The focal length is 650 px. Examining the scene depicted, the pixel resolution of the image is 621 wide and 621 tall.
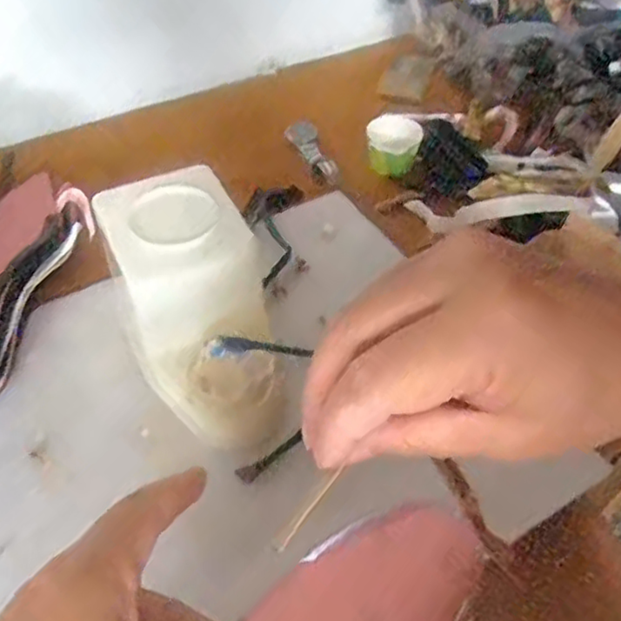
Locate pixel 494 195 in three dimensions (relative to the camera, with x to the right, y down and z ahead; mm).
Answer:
(183, -115, 650)

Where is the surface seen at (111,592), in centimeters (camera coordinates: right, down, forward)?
(-6.5, 9.3, 21.5)

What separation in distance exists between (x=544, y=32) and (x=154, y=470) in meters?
0.594

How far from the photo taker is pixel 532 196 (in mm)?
623

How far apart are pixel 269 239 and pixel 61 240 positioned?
0.190 m

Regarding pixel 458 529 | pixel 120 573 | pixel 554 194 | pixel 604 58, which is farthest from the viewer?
pixel 604 58

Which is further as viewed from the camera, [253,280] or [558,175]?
[558,175]

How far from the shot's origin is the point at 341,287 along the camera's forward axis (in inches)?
23.69

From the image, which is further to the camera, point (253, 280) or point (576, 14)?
point (576, 14)

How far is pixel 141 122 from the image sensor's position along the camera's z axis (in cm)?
76.0

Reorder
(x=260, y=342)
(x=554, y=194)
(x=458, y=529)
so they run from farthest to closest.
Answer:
(x=554, y=194) → (x=260, y=342) → (x=458, y=529)

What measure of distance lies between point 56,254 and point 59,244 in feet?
0.033

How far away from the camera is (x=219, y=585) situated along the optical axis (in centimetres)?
38.6

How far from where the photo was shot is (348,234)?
63.2cm

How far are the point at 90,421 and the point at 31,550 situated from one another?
99mm

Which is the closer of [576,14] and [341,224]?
[341,224]

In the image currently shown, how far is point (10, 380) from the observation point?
0.510m

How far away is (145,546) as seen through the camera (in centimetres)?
24.0

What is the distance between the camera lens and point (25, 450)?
1.580 feet

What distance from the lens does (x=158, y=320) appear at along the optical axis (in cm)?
46.8

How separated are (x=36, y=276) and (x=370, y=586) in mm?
430

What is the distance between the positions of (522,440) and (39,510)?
36.7 cm

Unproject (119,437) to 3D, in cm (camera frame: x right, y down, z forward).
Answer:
(-14.4, 9.6, 49.5)
